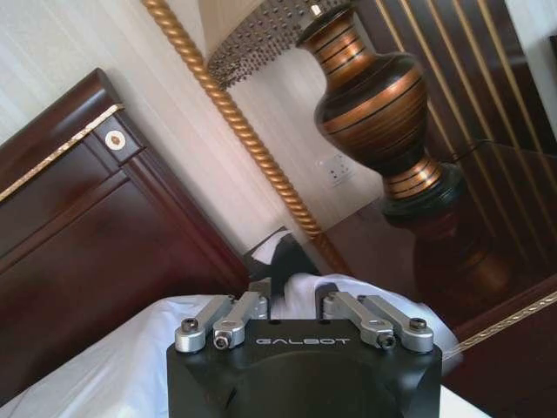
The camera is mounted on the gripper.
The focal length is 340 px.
Input: Quick one: depth of the spot at [133, 31]? Answer in a sentence.
Output: That's 32.4 inches.
Input: Could you estimate how much farther the spot at [313, 205] is from the camera than the spot at [18, 231]? Tell me briefly.
Output: 8.7 inches behind.
Input: The spot at [115, 184] from the spot at [106, 212], distance? Answer in a sentence.
Output: It comes to 3.0 inches.
